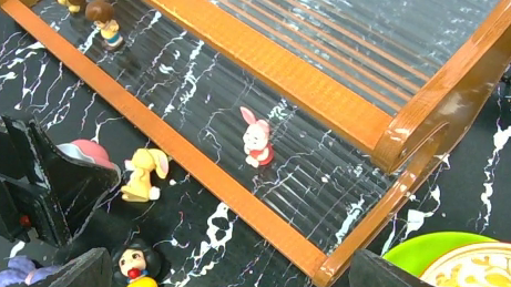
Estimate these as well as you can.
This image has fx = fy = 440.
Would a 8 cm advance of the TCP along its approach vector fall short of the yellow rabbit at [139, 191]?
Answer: Yes
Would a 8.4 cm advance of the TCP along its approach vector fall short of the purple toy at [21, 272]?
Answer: Yes
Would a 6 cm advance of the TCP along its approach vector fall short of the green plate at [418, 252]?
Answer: Yes
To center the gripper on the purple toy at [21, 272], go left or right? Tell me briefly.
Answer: The purple toy at [21, 272] lies to the gripper's left.
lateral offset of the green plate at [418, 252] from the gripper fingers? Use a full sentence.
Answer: The sideways correction needed to align the end effector with the green plate at [418, 252] is 140 mm to the right.
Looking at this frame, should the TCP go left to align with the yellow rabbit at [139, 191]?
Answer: Yes
